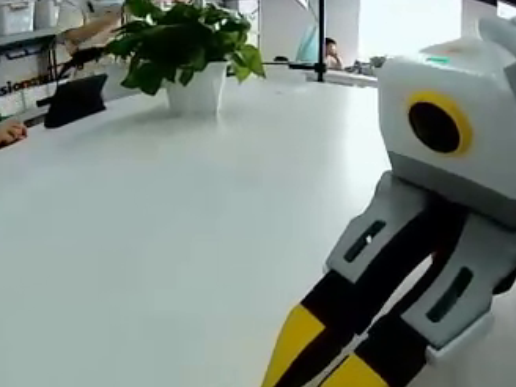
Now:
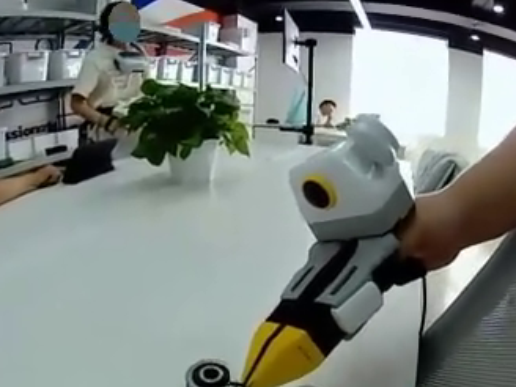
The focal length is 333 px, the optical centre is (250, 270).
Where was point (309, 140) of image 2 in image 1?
[321, 78]
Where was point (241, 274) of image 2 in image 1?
[273, 220]
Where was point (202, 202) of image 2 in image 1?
[208, 134]
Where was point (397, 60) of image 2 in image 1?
[408, 5]
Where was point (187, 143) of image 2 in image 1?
[189, 67]
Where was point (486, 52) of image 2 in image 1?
[501, 4]
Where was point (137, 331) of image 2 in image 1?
[110, 323]
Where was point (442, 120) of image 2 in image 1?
hidden
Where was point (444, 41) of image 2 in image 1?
out of view
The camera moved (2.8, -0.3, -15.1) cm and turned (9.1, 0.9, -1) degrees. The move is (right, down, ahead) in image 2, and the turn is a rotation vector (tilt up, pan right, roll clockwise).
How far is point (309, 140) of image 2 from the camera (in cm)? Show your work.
Same point in image 1: (321, 78)
Lens distortion: too large to triangulate
Depth ≈ 205.2 cm
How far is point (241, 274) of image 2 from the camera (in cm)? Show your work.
Same point in image 1: (273, 220)
Lens distortion: small
Without the rotation = (273, 220) rotated by (-9.1, -0.9, 1) degrees = (268, 274)
Disparity in x = 268 − 241 = 27 px
Pixels from centre = 268 − 250 = 18 px
Depth = (focal length × move right − pixels from centre × move ahead) / disparity = (333 × 2.8 − 18 × (-15.1)) / 27 = (932.4 − (-271.8)) / 27 = 1204.2 / 27 = 44.6 cm
